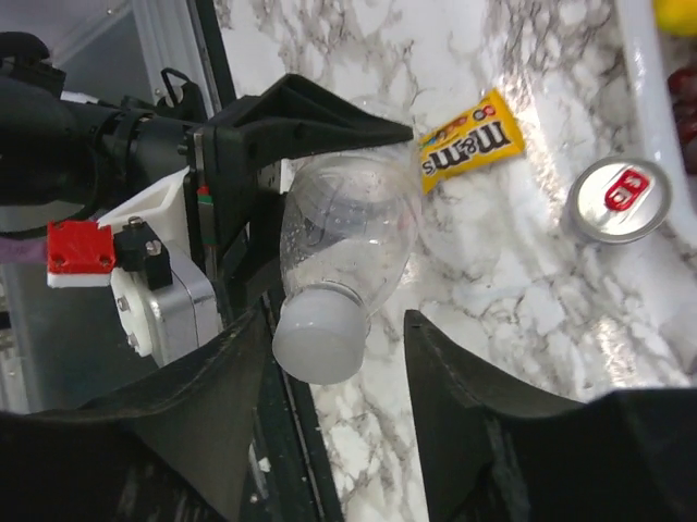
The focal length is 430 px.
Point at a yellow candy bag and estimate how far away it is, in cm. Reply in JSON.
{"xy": [482, 136], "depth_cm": 38.2}
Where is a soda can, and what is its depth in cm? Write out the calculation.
Position in the image: (618, 201)
Opposite edges: (615, 244), (622, 158)
Size in the image = sqrt((622 - 615)^2 + (244 - 158)^2) = 86 px
True size: about 5.0 cm
Distance from the camera = focal length * true size / size in the image = 430 * 5.0 / 86 = 25.0 cm
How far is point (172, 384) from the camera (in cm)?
8.5
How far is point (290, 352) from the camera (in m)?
0.15
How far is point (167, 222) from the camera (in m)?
0.18
